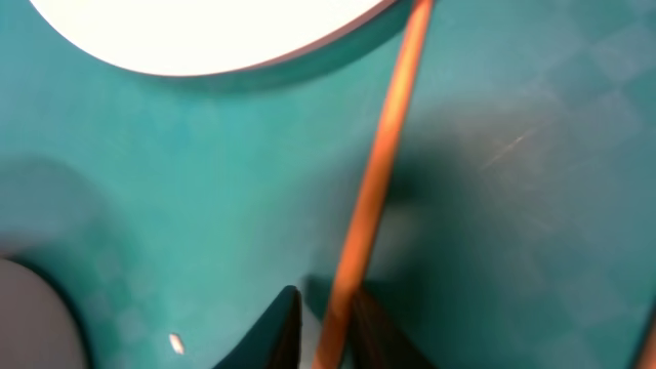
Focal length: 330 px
Point (495, 154) sits nine centimetres from the camera.
The scene depth at the wooden chopstick at (375, 195) is ten centimetres.
Measured in 3D, the distance from point (283, 268) to the wooden chopstick at (375, 195) is four centimetres.
The segment joining point (414, 111) and point (609, 110) has a length of five centimetres.
As far as I can tell, point (414, 111) is ten centimetres from the camera.
